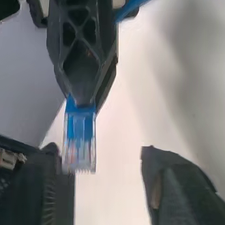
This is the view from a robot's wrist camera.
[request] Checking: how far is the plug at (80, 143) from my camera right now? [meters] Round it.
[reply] I'd say 0.09 m.
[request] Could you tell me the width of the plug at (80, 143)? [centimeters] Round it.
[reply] roughly 1 cm
